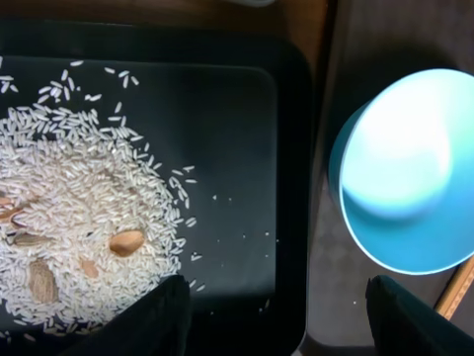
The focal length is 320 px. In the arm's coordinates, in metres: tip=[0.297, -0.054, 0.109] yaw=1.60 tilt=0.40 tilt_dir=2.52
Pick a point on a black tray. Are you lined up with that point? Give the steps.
Black tray: at (225, 99)
Where the gripper would land: (230, 205)
Error right in the image ≈ -0.003 m
Error up in the image ≈ 0.066 m
Image right, in the arm's axes = (cos(yaw), sin(yaw)) = (cos(1.60), sin(1.60)) = (-0.029, 1.000)
Image up, in the arm's axes = (-sin(yaw), cos(yaw)) = (-1.000, -0.029)
Move = error right · image right + error up · image up = -0.003 · (-0.029, 1.000) + 0.066 · (-1.000, -0.029) = (-0.066, -0.005) m
Goal = tip + move = (0.297, -0.054) + (-0.066, -0.005) = (0.231, -0.059) m
Length of the move = √((-0.066)² + (-0.005)²) = 0.066 m
Lined up (within 0.02 m)? 0.066 ≥ 0.02, so no
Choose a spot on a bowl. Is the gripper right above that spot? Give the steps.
Bowl: at (423, 169)
Where the gripper would land: (230, 205)
Error right in the image ≈ 0.139 m
Error up in the image ≈ 0.022 m
Image right, in the arm's axes = (cos(yaw), sin(yaw)) = (cos(1.60), sin(1.60)) = (-0.029, 1.000)
Image up, in the arm's axes = (-sin(yaw), cos(yaw)) = (-1.000, -0.029)
Move = error right · image right + error up · image up = 0.139 · (-0.029, 1.000) + 0.022 · (-1.000, -0.029) = (-0.026, 0.138) m
Goal = tip + move = (0.297, -0.054) + (-0.026, 0.138) = (0.271, 0.084) m
Length of the move = √((-0.026)² + 0.138²) = 0.140 m
Lined up (within 0.02 m)? 0.140 ≥ 0.02, so no
